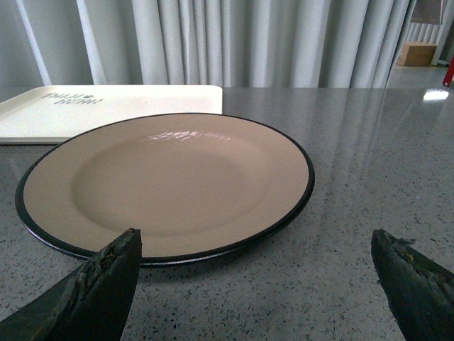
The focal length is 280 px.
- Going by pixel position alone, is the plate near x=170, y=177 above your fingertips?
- Yes.
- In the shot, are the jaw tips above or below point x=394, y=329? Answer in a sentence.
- In the shot, the jaw tips are above point x=394, y=329.
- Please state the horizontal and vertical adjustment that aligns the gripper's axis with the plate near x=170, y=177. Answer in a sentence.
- To line the gripper up with the plate near x=170, y=177 in its own frame, it should move 64 mm to the left and 72 mm down.
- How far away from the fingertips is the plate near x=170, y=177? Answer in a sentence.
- The distance from the fingertips to the plate is 188 mm.
